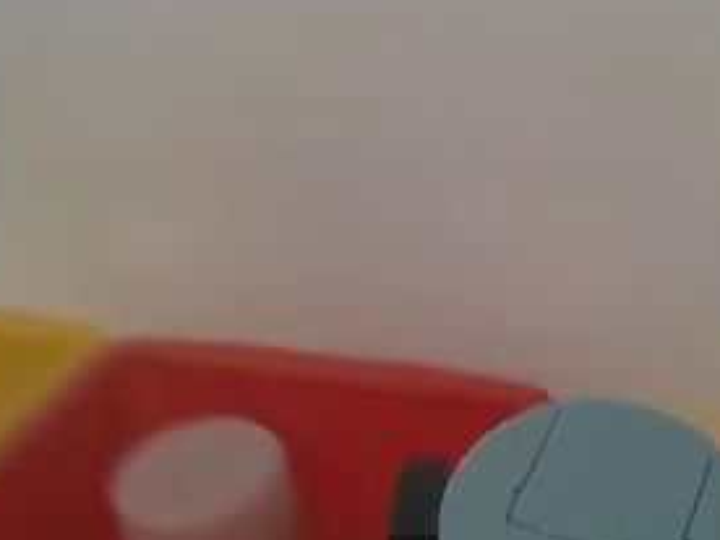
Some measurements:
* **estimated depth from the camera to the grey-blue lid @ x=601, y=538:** 144 millimeters
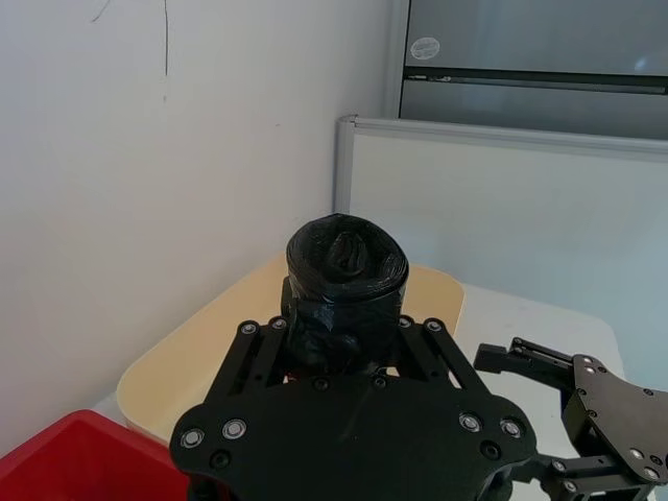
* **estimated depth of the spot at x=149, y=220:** 446 millimeters
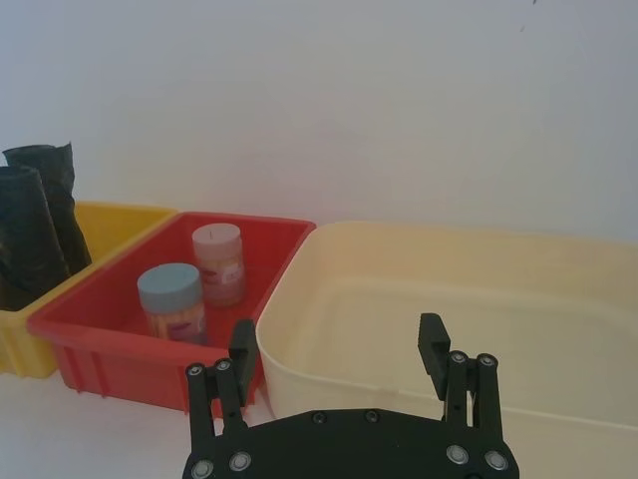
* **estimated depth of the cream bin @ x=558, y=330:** 389 millimeters
